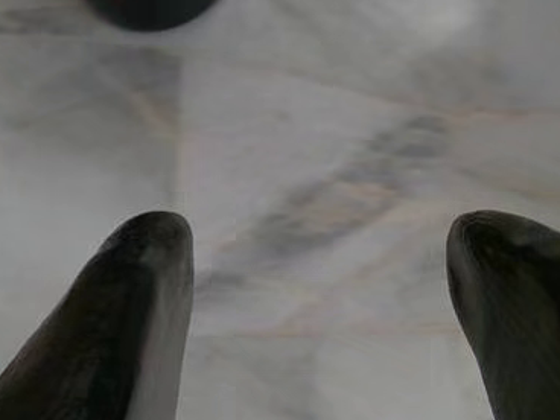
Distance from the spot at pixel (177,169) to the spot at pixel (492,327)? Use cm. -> approximately 71.7 cm
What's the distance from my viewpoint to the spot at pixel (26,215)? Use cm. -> approximately 78.5 cm
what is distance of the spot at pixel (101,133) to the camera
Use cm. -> approximately 80.9 cm
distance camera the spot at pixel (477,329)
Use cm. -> approximately 9.1 cm
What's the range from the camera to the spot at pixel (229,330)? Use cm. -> approximately 70.4 cm
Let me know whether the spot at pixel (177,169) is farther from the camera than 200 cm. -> no
